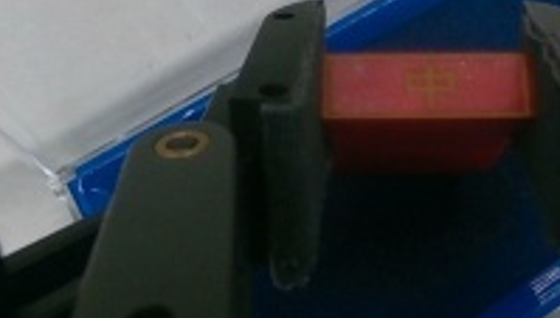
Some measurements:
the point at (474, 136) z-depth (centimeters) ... 10.4
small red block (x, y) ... (423, 102)
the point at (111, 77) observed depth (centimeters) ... 17.0
